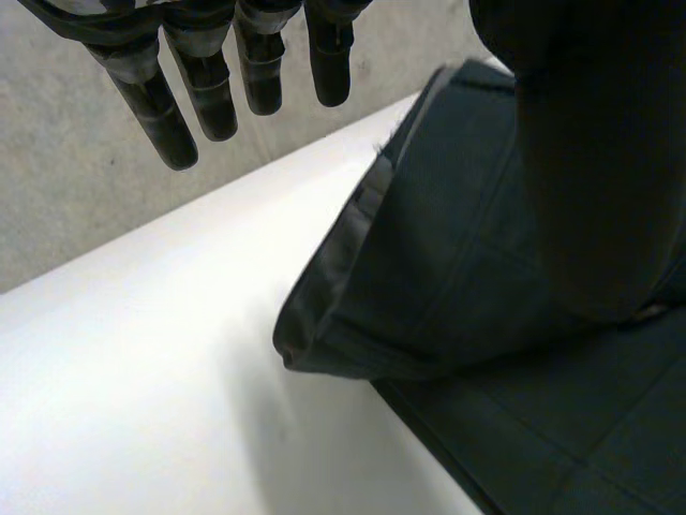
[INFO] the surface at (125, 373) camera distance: 32.5 centimetres
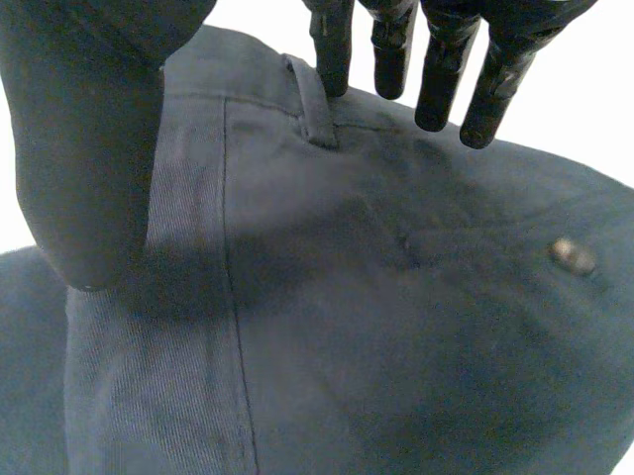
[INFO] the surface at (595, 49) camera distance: 52.1 centimetres
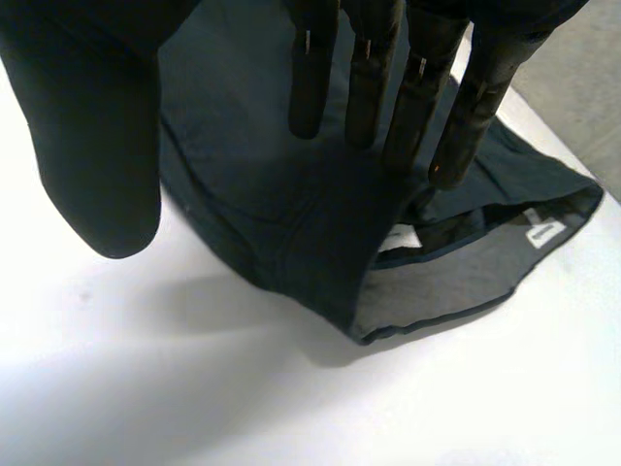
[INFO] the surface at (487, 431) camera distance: 18.6 centimetres
